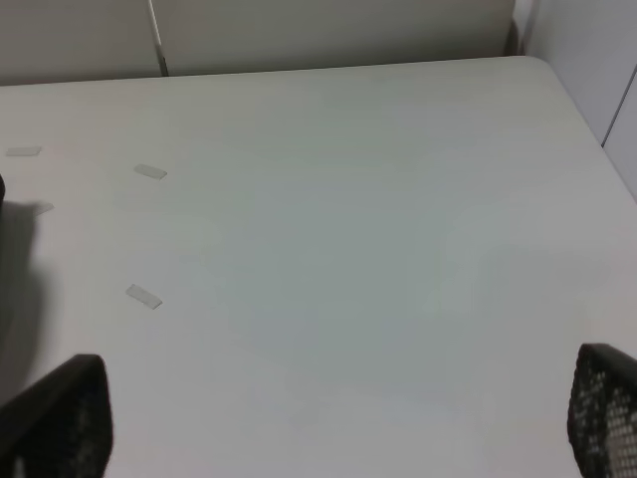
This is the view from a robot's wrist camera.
### How far away from the viewer does the surface at (501, 397) sit? Give it in inches. Answer in JSON.
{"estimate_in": 15.7}

### I need to know which of the surface at (115, 192) and the surface at (9, 89) is farther from the camera. Answer in JSON.
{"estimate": "surface at (9, 89)"}

### depth of the surface at (228, 259)
Give it in inches. Answer in JSON.
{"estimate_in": 19.2}

### How far does the camera sit from the surface at (165, 290)? Give it in inches. Answer in JSON.
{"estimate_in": 18.4}

### Under 10in from the camera, the surface at (319, 130)? Answer in JSON.
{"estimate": false}

### From where this photo was taken, how far away is the surface at (68, 208)? Give it in inches. Answer in JSON.
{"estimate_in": 20.9}

